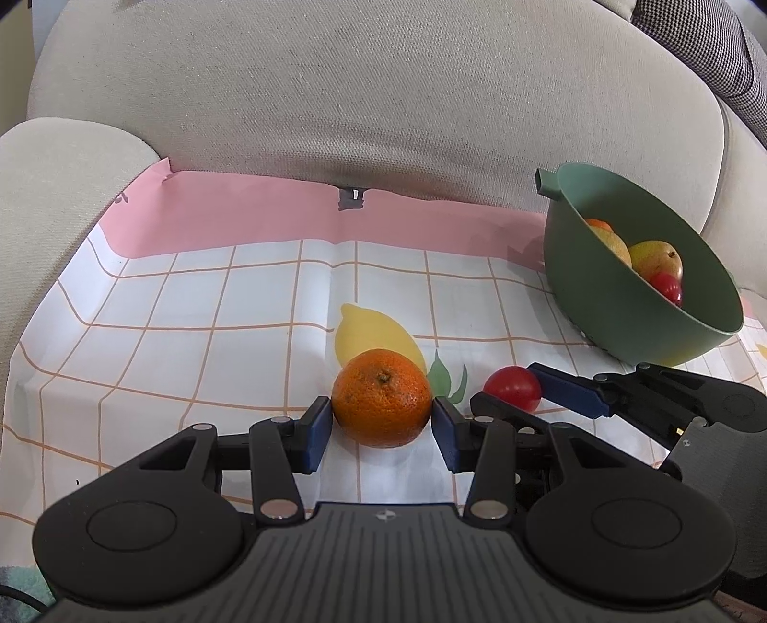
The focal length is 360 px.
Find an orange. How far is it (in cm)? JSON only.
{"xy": [382, 394], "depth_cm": 13.3}
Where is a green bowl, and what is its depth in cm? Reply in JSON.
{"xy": [605, 299], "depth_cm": 18.8}
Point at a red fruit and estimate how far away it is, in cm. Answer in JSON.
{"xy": [512, 384], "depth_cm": 17.3}
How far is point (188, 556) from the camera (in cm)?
4.3
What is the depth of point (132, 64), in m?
0.22
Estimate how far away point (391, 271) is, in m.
0.23
